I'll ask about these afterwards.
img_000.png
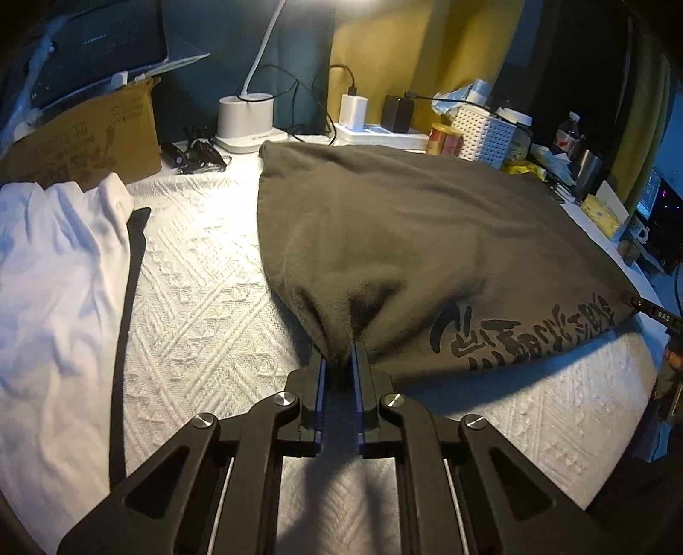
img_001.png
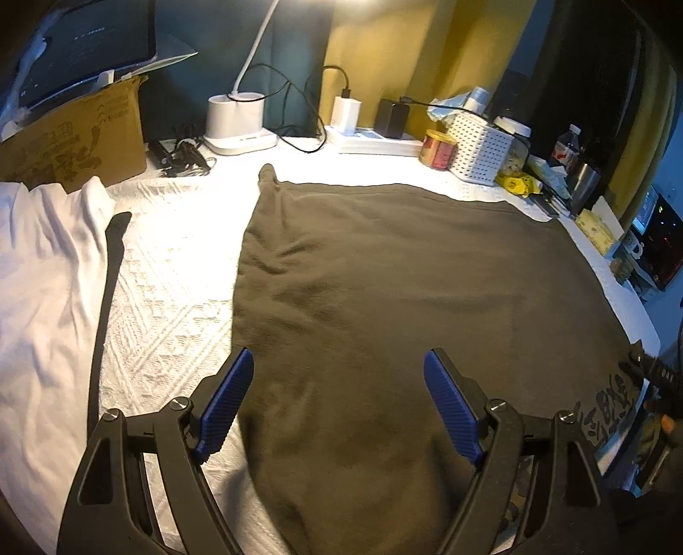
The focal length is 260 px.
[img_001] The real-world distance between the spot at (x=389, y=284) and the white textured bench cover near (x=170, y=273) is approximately 0.166 meters.
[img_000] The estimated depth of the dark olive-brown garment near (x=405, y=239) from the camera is 0.211 meters.
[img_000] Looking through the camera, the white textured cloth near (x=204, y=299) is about 0.156 meters away.
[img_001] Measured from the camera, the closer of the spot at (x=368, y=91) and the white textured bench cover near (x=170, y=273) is the white textured bench cover near (x=170, y=273).
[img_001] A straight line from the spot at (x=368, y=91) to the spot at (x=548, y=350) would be 0.446 meters long.
